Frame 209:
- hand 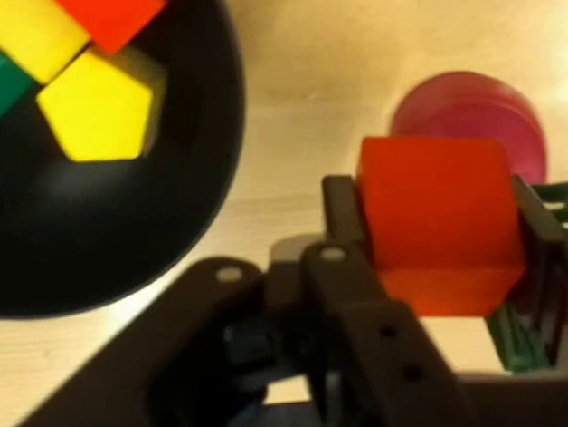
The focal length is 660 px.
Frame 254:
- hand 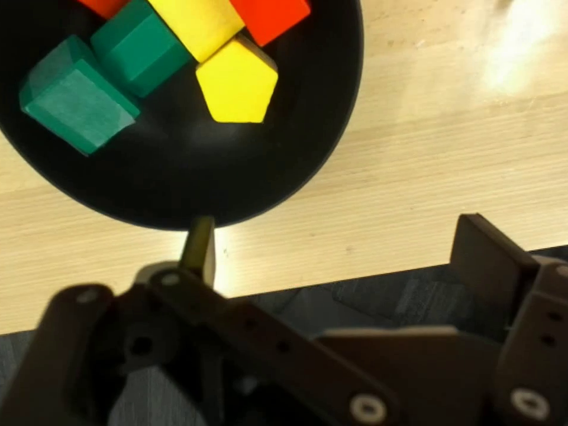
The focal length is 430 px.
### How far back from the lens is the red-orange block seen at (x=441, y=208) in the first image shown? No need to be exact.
~155 mm.

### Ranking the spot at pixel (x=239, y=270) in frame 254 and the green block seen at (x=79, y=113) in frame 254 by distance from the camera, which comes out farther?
The spot at pixel (x=239, y=270) in frame 254.

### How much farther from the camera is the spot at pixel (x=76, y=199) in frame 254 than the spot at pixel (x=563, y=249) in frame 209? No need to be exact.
92 mm.

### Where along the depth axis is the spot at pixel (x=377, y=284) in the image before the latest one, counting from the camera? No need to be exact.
~116 mm.

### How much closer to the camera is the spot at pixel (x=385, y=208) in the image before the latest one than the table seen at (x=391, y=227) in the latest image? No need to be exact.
162 mm.

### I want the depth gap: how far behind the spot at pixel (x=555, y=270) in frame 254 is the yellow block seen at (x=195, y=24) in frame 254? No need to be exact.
~90 mm.

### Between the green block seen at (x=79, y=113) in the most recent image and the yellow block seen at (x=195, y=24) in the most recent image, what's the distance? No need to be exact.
~72 mm.

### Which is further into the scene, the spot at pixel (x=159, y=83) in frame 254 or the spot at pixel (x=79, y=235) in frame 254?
The spot at pixel (x=79, y=235) in frame 254.

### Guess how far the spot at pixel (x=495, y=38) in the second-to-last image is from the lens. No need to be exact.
~278 mm.

